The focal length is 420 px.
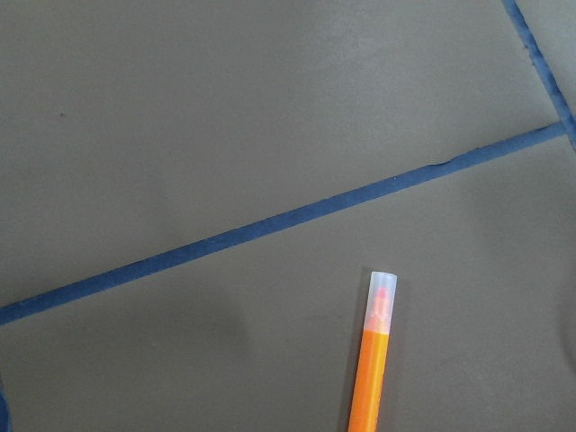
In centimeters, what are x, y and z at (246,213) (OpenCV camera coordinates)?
(-2.7, -0.3, 26.8)

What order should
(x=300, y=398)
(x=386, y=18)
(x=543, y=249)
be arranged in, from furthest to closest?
(x=386, y=18)
(x=543, y=249)
(x=300, y=398)

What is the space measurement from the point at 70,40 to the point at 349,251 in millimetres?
233

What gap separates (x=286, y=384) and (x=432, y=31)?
260 mm

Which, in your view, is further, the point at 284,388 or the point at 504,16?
the point at 504,16

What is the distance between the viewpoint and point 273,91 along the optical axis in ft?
0.929

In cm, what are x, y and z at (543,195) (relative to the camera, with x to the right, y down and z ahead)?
(17.2, -1.5, 28.2)

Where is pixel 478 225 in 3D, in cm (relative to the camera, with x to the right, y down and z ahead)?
(12.5, 0.5, 27.6)

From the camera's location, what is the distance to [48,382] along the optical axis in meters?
0.243

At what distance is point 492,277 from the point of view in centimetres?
27.1

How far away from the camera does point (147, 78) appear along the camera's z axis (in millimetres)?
279

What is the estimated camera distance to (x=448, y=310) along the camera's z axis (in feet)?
0.870

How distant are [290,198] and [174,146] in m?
0.083

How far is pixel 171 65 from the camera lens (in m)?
0.282

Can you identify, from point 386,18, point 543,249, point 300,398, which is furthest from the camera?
point 386,18

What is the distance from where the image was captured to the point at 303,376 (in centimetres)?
25.3

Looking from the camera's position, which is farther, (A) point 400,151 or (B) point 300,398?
(A) point 400,151

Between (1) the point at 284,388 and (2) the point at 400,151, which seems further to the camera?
(2) the point at 400,151

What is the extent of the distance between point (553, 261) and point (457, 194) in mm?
76

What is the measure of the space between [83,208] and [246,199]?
102mm

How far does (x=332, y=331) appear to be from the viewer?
0.259 m

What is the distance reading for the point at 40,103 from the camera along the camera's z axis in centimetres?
27.1

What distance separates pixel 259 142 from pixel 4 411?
220 mm
